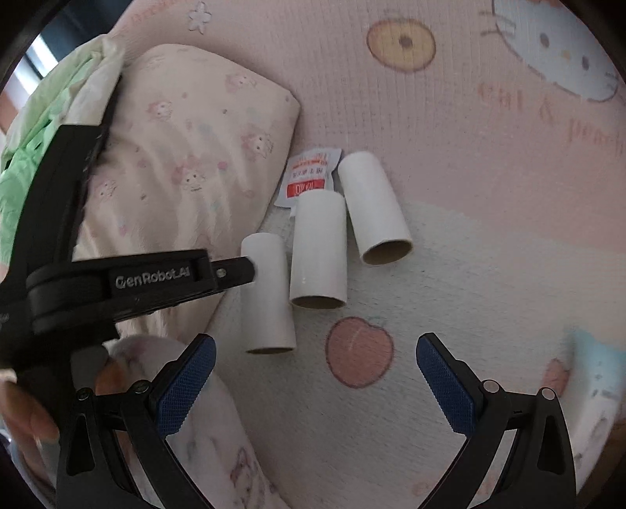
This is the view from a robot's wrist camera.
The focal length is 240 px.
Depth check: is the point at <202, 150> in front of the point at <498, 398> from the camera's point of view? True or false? false
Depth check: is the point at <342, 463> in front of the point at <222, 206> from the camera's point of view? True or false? true
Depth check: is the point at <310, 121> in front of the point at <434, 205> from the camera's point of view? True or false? false
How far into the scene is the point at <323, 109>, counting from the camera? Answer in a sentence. In this image, the depth of the point at <323, 109> is roughly 0.242 m.
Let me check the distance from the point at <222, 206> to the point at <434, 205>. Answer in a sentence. The estimated distance from the point at <434, 205> to the point at <222, 206> is 0.207 m.
